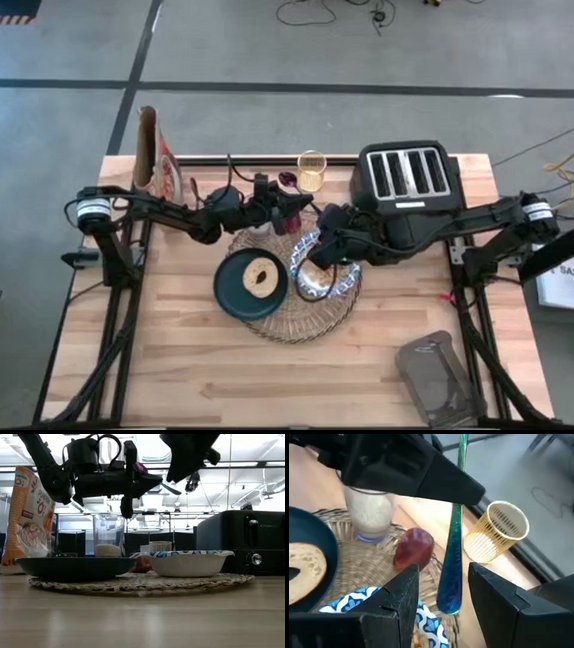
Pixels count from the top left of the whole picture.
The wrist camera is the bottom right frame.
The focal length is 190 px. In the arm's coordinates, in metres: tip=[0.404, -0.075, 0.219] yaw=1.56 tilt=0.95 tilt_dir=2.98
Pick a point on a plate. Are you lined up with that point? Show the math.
Plate: pixel (306, 528)
Where the gripper would land if lowered vertically: (405, 629)
Offset right in the picture: about -0.169 m
Offset up in the picture: about 0.135 m
Picture right, in the arm's axes = (cos(yaw), sin(yaw)) = (cos(1.56), sin(1.56)) = (0.011, 1.000)
Picture up, in the arm's axes = (-sin(yaw), cos(yaw)) = (-1.000, 0.011)
Move = offset right * picture right + offset up * picture up = -0.169 * (0.011, 1.000) + 0.135 * (-1.000, 0.011) = (-0.137, -0.168) m
Goal = tip + move = (0.404, -0.075) + (-0.137, -0.168) = (0.267, -0.243) m
Length of the move = sqrt((-0.137)^2 + (-0.168)^2) = 0.217 m
Lined up (within 0.02 m)? 0.217 >= 0.02, so no
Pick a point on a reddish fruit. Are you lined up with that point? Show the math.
Reddish fruit: pixel (413, 547)
Where the gripper would land if lowered vertically: (405, 629)
Offset right in the picture: about 0.000 m
Offset up in the picture: about 0.111 m
Picture right, in the arm's axes = (cos(yaw), sin(yaw)) = (cos(1.56), sin(1.56)) = (0.011, 1.000)
Picture up, in the arm's axes = (-sin(yaw), cos(yaw)) = (-1.000, 0.011)
Move = offset right * picture right + offset up * picture up = 0.000 * (0.011, 1.000) + 0.111 * (-1.000, 0.011) = (-0.111, 0.001) m
Goal = tip + move = (0.404, -0.075) + (-0.111, 0.001) = (0.293, -0.074) m
Length of the move = sqrt((-0.111)^2 + 0.001^2) = 0.111 m
Lined up (within 0.02 m)? 0.111 >= 0.02, so no
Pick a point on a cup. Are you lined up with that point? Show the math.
Cup: pixel (497, 531)
Where the gripper would land if lowered vertically: (405, 629)
Offset right in the picture: about 0.131 m
Offset up in the picture: about 0.138 m
Picture right, in the arm's axes = (cos(yaw), sin(yaw)) = (cos(1.56), sin(1.56)) = (0.011, 1.000)
Picture up, in the arm's axes = (-sin(yaw), cos(yaw)) = (-1.000, 0.011)
Move = offset right * picture right + offset up * picture up = 0.131 * (0.011, 1.000) + 0.138 * (-1.000, 0.011) = (-0.137, 0.133) m
Goal = tip + move = (0.404, -0.075) + (-0.137, 0.133) = (0.267, 0.058) m
Length of the move = sqrt((-0.137)^2 + 0.133^2) = 0.191 m
Lined up (within 0.02 m)? 0.191 >= 0.02, so no
